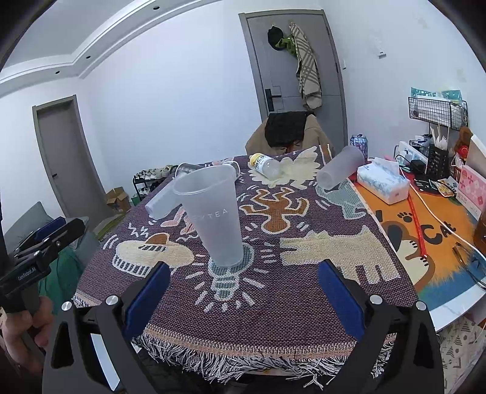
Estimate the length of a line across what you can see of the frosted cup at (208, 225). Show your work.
Physical span ~ 14.7 cm
Edge pixels: (202, 168), (212, 259)
Span in the image = sqrt((212 - 202)**2 + (259 - 168)**2) = 92 px
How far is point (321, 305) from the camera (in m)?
0.204
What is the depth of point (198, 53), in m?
1.404
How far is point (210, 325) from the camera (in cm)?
21.0
